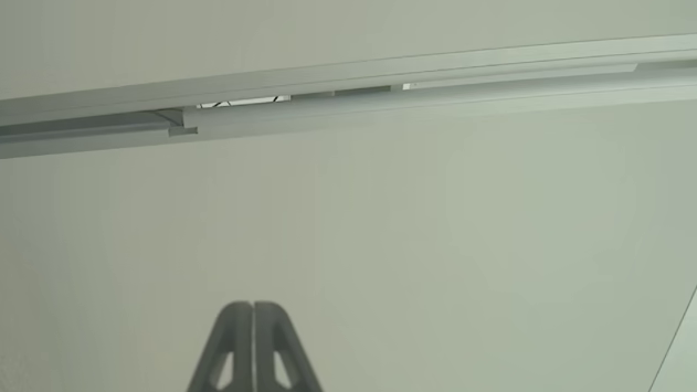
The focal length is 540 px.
Say which is nearer to the lens: the spot at pixel (x=46, y=97) or the spot at pixel (x=561, y=189).
spot at pixel (x=46, y=97)
Tell me the depth offset from the spot at pixel (x=262, y=0) to the spot at pixel (x=306, y=165). Give it in cm.
10.3
Distance from camera: which is greater, the spot at pixel (x=508, y=390) or the spot at pixel (x=310, y=104)?
spot at pixel (x=508, y=390)
Calculate the distance from the spot at pixel (x=46, y=97) to the spot at pixel (x=561, y=189). Give it in cm.
67.1
Find the depth of the spot at pixel (x=161, y=198). Give it in cm.
67.9
